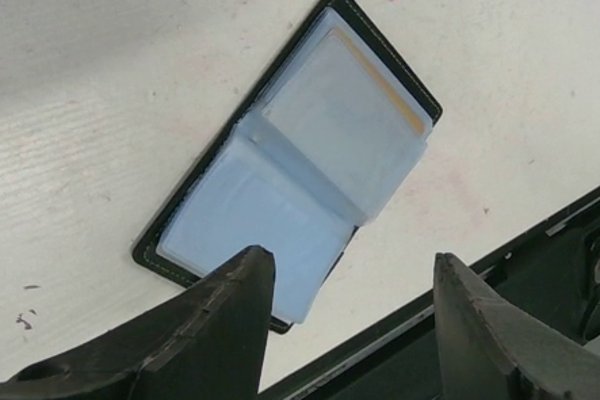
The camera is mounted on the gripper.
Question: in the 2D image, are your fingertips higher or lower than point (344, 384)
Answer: higher

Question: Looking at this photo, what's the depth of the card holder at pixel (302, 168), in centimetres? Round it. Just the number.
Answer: 29

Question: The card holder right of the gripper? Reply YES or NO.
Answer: NO

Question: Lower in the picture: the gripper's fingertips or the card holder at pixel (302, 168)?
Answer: the gripper's fingertips

